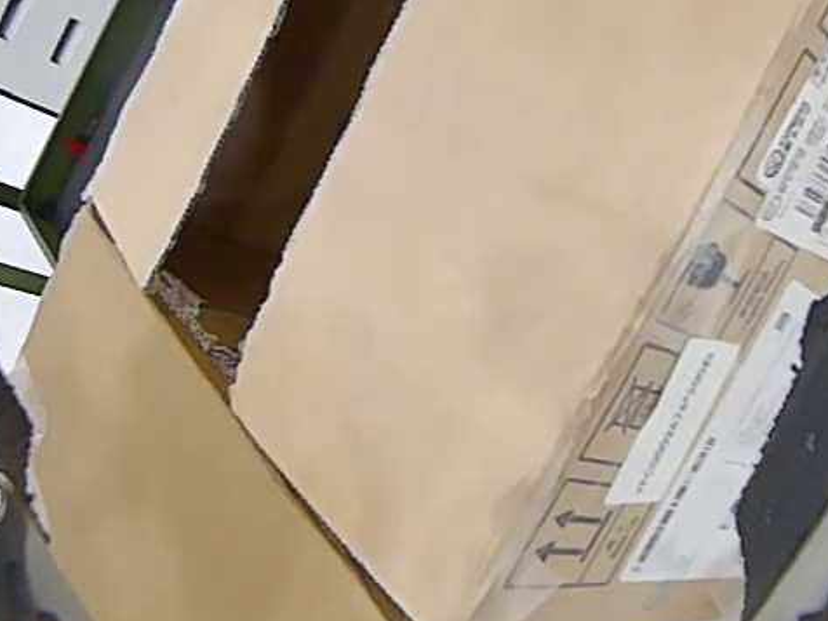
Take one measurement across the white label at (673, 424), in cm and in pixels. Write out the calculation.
Actual span ≈ 5.0 cm
Opposite edges: (632, 504), (718, 341)
Span in the image = √((718 − 632)² + (504 − 341)²) = 184 px
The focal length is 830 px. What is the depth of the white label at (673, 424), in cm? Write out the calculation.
Depth = focal length × actual span ÷ span in the image = 830 × 5.0 ÷ 184 = 22.6 cm
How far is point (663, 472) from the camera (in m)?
0.222
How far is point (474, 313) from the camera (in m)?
0.215
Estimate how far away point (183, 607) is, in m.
0.265
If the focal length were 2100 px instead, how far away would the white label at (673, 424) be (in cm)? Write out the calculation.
Depth = focal length × actual span ÷ span in the image = 2100 × 5.0 ÷ 184 = 57.1 cm
